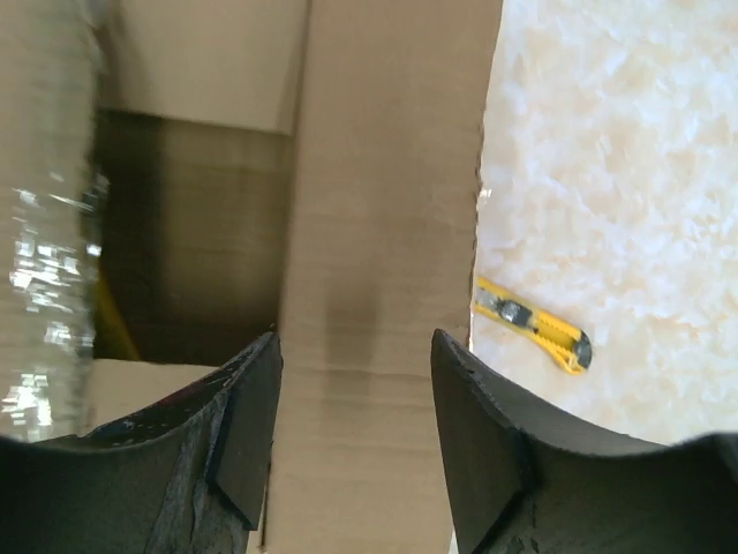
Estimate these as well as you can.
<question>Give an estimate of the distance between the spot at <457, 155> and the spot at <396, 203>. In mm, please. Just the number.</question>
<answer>33</answer>
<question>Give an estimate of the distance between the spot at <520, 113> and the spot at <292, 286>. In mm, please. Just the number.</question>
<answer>226</answer>
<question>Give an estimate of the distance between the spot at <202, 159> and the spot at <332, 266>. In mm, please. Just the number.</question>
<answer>138</answer>
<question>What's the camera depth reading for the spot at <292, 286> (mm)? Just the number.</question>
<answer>190</answer>
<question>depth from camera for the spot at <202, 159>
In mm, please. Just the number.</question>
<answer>274</answer>
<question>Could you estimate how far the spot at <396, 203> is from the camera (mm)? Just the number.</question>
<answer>191</answer>
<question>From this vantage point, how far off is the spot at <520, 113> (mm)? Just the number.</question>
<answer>319</answer>
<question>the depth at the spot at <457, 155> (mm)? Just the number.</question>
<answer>192</answer>
